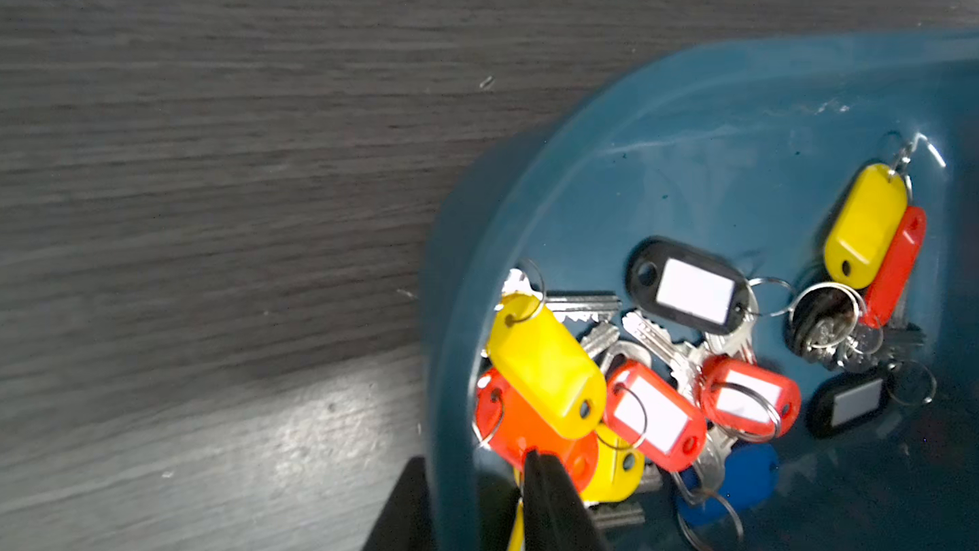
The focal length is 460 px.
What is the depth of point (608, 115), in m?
0.07
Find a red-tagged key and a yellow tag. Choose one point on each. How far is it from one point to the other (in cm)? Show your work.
Red-tagged key: pixel (647, 409), depth ≈ 12.9 cm
Yellow tag: pixel (873, 208), depth ≈ 15.7 cm
Offset across the image ≈ 10.4 cm
Depth offset = 15.7 - 12.9 = 2.8 cm
Straight-line distance = √(offset across the image² + depth offset²) = √(10.4² + 2.8²) = 10.8 cm
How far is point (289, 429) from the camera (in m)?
0.12
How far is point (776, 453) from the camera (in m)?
0.16
